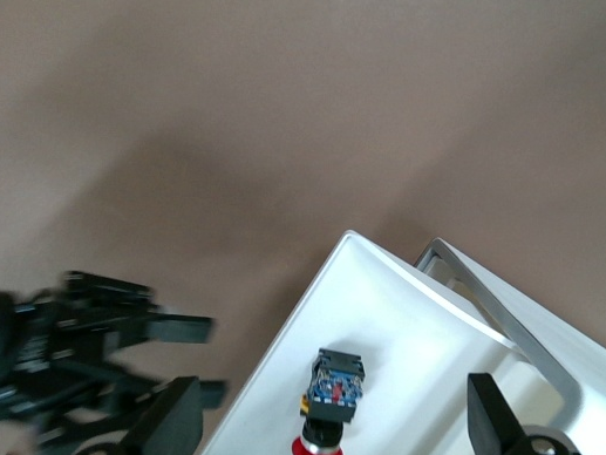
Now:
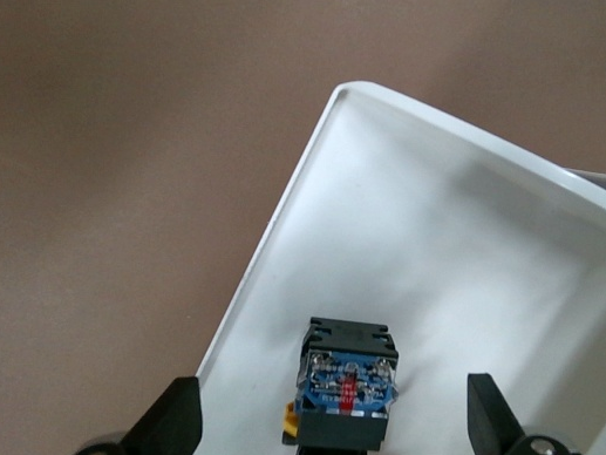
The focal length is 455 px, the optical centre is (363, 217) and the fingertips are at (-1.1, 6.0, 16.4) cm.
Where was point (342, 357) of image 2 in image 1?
[335, 373]
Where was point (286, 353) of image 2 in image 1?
[304, 365]
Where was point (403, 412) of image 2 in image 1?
[365, 404]
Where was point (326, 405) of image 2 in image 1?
[325, 398]
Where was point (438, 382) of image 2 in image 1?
[387, 386]
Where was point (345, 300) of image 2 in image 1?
[339, 336]
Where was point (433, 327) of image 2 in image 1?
[386, 359]
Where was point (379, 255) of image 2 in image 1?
[360, 318]
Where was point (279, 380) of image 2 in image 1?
[297, 376]
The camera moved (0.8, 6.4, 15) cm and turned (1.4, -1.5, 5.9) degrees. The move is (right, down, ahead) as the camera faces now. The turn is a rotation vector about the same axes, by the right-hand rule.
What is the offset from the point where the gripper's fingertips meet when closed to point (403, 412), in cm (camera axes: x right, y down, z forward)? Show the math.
In image 1: (365, 404)
Lens distortion: small
Without the rotation = (365, 404) rotated by (-1.4, 1.5, -5.9) degrees = (397, 415)
Disparity in x = 397 - 403 = -6 px, too small to triangulate
Depth: about 20.3 cm
Right of the camera = (x - centre x) * depth / focal length = (403 - 363) * 20.3 / 455 = 1.8 cm
Down from the camera = (y - centre y) * depth / focal length = (412 - 217) * 20.3 / 455 = 8.7 cm
Offset = (right, down, depth) - fingertips = (1.8, 8.7, 20.3) - (-1.1, 6.0, 16.4) = (2.9, 2.7, 3.9) cm
Is that point where the fingertips would close? no
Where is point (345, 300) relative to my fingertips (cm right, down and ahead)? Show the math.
In image 1: (339, 336)
Lens distortion: small
Without the rotation = (339, 336) rotated by (-1.4, 1.5, -5.9) degrees = (364, 349)
Disparity in y = 349 - 300 = 49 px
Pixels from centre = 349 - 217 = 132 px
Depth = (focal length * move down - pixels from centre * move ahead) / disparity = (455 * 6.4 - 132 * 15) / 49 = (2912 - 1980) / 49 = 932 / 49 = 19.0 cm
Right of the camera = (x - centre x) * depth / focal length = (345 - 363) * 19.0 / 455 = -0.8 cm
Down from the camera = (y - centre y) * depth / focal length = (300 - 217) * 19.0 / 455 = 3.5 cm
Offset = (right, down, depth) - fingertips = (-0.8, 3.5, 19.0) - (-1.1, 6.0, 16.4) = (0.3, -2.5, 2.6) cm
Is that point where the fingertips would close? no
